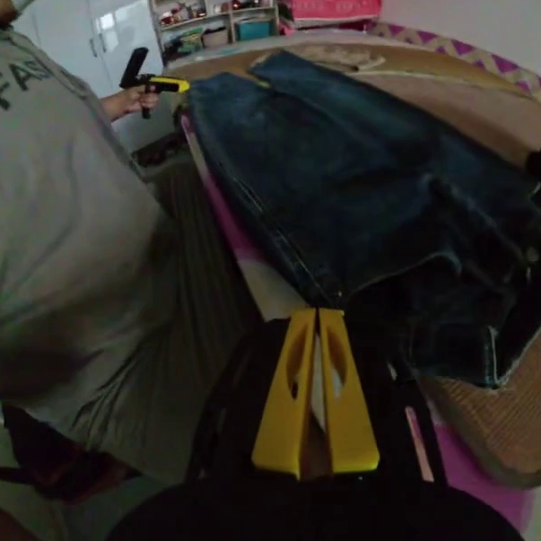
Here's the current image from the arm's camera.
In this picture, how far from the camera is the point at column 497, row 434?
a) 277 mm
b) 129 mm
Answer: b)
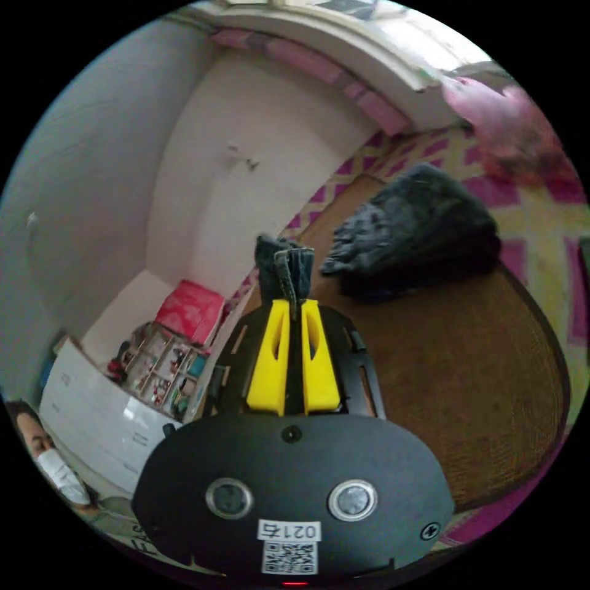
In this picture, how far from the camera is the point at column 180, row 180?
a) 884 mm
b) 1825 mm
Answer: b)
